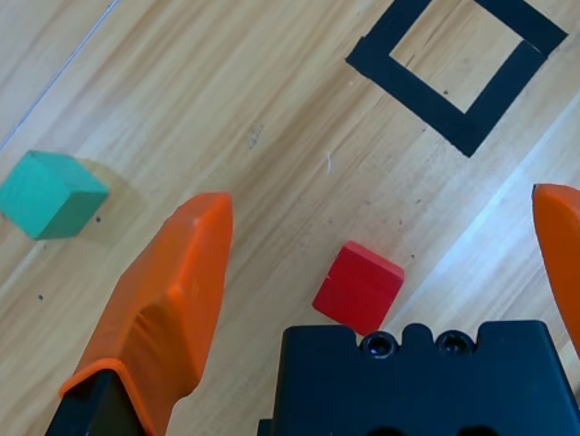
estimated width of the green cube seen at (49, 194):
54 millimetres
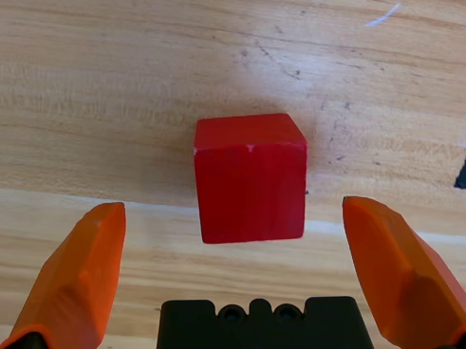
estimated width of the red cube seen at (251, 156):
39 millimetres
